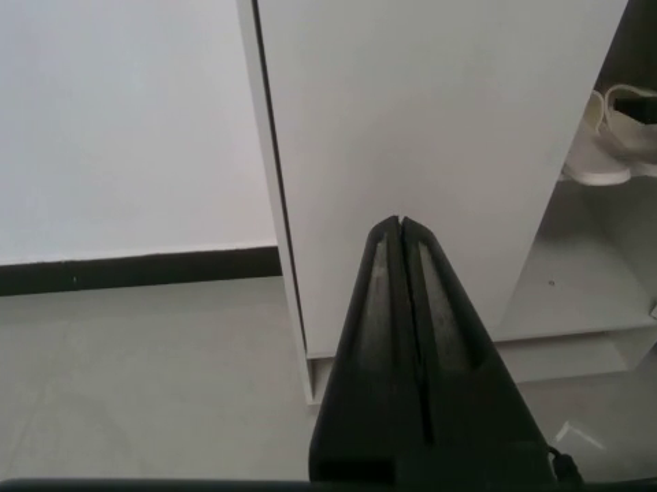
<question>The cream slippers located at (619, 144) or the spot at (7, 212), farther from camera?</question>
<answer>spot at (7, 212)</answer>
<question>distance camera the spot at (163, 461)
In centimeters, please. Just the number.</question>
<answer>56.6</answer>
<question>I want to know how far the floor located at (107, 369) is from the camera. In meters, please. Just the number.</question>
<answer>0.647</answer>
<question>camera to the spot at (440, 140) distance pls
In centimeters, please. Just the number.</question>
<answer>31.1</answer>
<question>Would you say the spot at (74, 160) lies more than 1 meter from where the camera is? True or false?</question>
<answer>false</answer>
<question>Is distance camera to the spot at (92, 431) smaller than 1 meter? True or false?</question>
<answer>true</answer>
